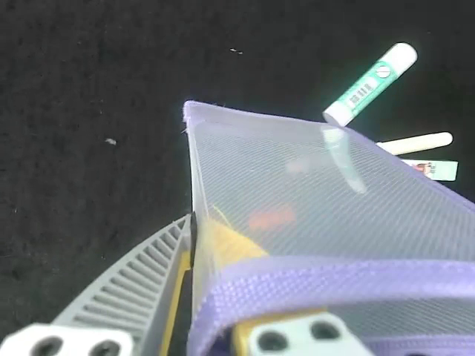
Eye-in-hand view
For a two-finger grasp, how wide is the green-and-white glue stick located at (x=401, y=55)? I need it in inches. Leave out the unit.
0.8

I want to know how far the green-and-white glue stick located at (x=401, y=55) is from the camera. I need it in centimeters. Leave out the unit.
27.2

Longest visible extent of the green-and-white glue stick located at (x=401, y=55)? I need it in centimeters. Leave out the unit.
8.7

